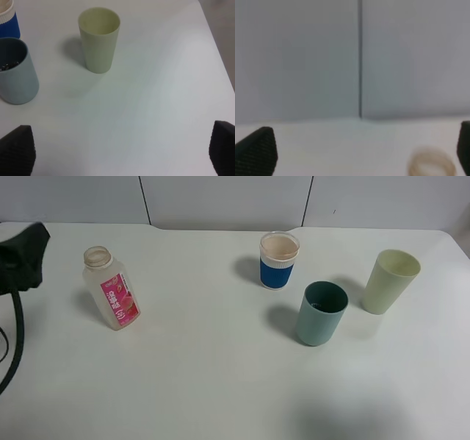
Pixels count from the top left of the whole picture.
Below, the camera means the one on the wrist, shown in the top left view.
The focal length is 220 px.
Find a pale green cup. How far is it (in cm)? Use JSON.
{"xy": [99, 38], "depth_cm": 35.4}
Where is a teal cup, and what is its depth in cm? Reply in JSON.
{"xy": [16, 72], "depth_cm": 31.9}
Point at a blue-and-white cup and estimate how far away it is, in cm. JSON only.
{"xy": [7, 20], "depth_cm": 41.6}
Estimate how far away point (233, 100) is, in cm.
42.8
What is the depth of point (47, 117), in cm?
37.7
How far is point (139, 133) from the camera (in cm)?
37.1
